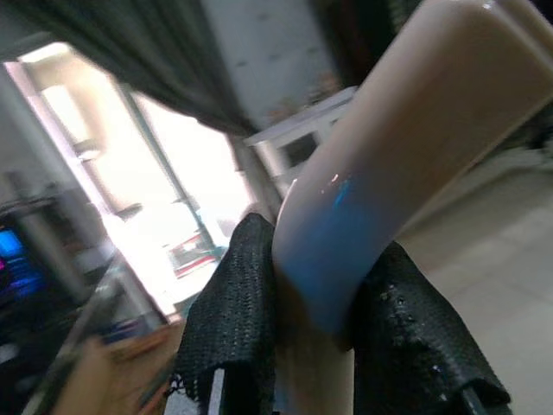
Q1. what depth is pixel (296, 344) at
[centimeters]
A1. 7.5 cm

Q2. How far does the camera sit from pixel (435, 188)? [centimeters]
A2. 6.3 cm

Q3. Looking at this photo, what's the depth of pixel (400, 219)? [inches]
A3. 2.5 in

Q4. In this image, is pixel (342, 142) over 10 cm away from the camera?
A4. No

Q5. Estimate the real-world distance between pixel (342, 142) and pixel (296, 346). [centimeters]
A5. 4.4 cm

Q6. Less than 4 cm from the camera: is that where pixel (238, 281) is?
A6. No

